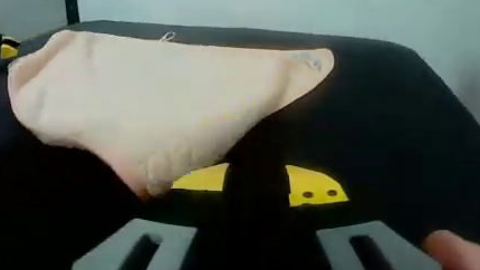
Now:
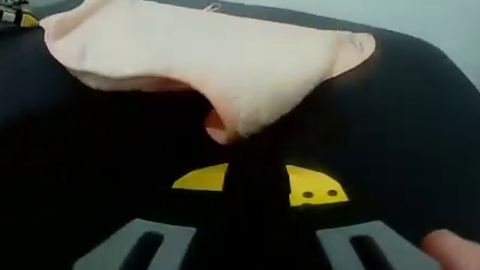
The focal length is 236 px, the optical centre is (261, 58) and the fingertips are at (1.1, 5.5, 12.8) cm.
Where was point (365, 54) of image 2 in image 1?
[321, 74]
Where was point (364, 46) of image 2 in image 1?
[321, 65]
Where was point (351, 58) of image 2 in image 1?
[304, 82]
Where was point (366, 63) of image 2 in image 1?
[320, 86]
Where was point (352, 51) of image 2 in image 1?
[306, 74]
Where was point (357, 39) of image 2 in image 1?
[313, 58]
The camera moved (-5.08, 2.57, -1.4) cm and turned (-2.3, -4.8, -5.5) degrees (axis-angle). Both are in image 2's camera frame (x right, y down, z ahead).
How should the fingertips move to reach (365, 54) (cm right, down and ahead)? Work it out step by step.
Same point in image 1: (321, 74)
Lens distortion: too large to triangulate
Depth ≈ 31.5 cm
Right of the camera ≈ 14.9 cm
Down from the camera ≈ -0.6 cm
From the fingertips = (right, down, depth) - fingertips = (14.9, -0.6, 31.5) - (1.1, 5.5, 12.8) = (13.8, -6.1, 18.7) cm
Between the fingers? no
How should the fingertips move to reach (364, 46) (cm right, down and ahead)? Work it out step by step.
Same point in image 1: (321, 65)
Lens distortion: too large to triangulate
Depth ≈ 32.9 cm
Right of the camera ≈ 15.4 cm
Down from the camera ≈ -1.8 cm
From the fingertips = (right, down, depth) - fingertips = (15.4, -1.8, 32.9) - (1.1, 5.5, 12.8) = (14.3, -7.3, 20.1) cm
Between the fingers? no
